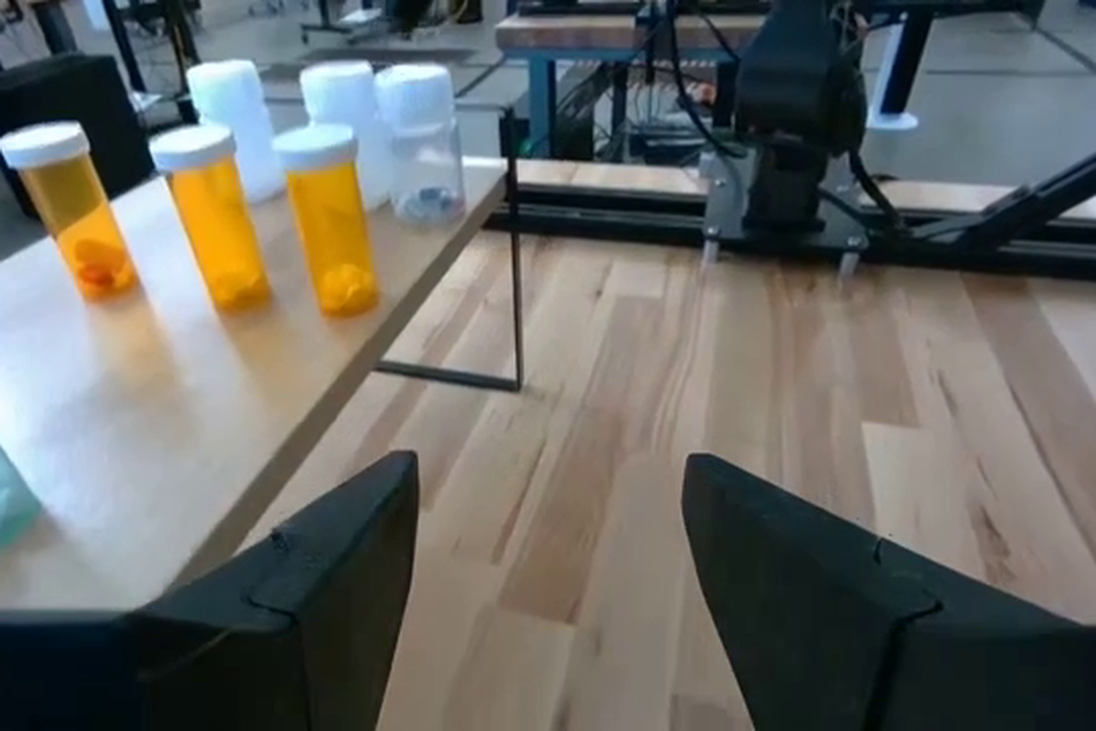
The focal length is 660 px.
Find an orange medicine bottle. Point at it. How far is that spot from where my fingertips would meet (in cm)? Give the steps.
Where the fingertips would meet: at (564, 486), depth ≈ 11.0 cm
Orange medicine bottle: at (45, 149), depth ≈ 22.3 cm
Forward = object depth - fingertip depth = 22.3 - 11.0 = 11.3 cm
Right of the fingertips ≈ -16.7 cm
Down from the fingertips ≈ -9.5 cm
Distance = √(forward² + right² + down²) = √(11.3² + (-16.7)² + (-9.5)²) = 22.3 cm
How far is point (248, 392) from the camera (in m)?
0.204
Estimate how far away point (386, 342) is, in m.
0.237
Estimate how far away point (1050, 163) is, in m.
2.536
